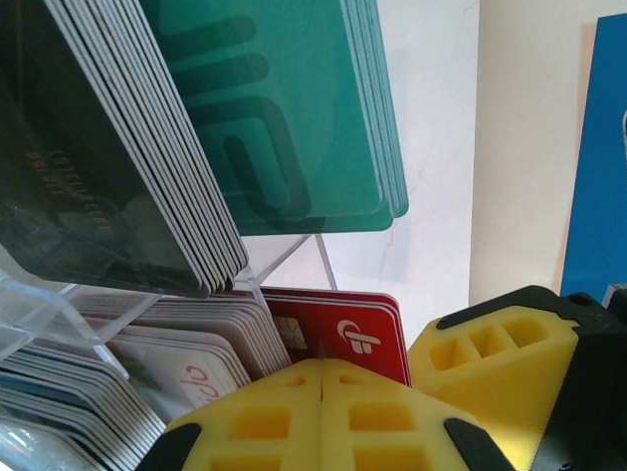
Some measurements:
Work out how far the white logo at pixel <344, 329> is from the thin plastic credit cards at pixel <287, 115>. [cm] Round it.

5 cm

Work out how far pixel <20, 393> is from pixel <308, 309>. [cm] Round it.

6 cm

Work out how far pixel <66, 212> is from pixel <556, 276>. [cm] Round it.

67 cm

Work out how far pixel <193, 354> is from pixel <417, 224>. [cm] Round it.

36 cm

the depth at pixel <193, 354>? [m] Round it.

0.07 m

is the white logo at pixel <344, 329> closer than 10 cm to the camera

yes

